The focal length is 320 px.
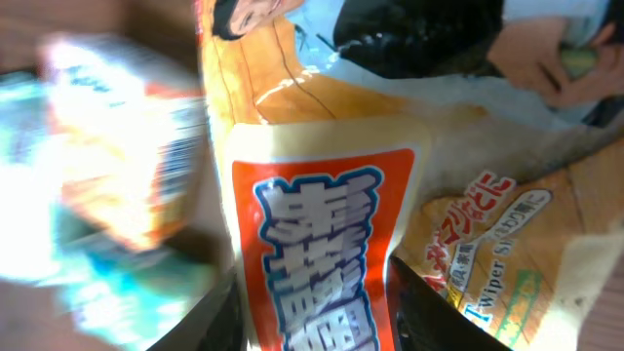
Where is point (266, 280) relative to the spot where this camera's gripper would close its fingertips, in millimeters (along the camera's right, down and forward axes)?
(-10, -10, -19)

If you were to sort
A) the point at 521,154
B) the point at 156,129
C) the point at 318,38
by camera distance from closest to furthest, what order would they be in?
1. the point at 318,38
2. the point at 521,154
3. the point at 156,129

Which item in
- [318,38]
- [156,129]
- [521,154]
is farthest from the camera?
[156,129]

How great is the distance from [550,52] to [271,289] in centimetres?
8.7

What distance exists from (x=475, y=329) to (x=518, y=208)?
4.7 centimetres

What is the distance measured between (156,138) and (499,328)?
5.15 inches

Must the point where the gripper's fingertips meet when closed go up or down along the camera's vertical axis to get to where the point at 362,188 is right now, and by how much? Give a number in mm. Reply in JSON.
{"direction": "up", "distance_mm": 32}

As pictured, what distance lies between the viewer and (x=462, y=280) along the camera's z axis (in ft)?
0.319

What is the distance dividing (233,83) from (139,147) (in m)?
0.065

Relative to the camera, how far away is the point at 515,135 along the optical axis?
0.083m

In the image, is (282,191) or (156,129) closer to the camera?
(282,191)

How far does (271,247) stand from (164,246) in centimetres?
11.1

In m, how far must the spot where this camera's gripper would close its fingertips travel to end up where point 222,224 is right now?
0.065

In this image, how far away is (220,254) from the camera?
0.500ft

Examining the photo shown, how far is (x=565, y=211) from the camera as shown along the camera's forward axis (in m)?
0.086

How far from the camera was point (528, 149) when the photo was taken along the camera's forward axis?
8.4 centimetres

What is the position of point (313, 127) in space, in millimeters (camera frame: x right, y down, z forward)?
(1, -9, 64)

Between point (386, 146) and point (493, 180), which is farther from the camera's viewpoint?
point (493, 180)

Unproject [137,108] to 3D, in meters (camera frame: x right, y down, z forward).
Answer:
(-0.058, -0.022, 0.107)

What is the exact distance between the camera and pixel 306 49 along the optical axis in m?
0.062

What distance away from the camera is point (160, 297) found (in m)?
0.135

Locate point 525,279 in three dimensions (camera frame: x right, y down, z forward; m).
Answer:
(0.065, 0.031, 0.094)

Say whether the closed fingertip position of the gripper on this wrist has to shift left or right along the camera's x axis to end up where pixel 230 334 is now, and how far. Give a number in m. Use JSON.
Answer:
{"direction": "left", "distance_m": 0.019}

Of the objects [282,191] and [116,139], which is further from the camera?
[116,139]

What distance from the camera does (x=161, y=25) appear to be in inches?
4.82

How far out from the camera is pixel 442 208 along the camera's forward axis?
95mm

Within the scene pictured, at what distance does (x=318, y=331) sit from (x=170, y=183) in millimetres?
81
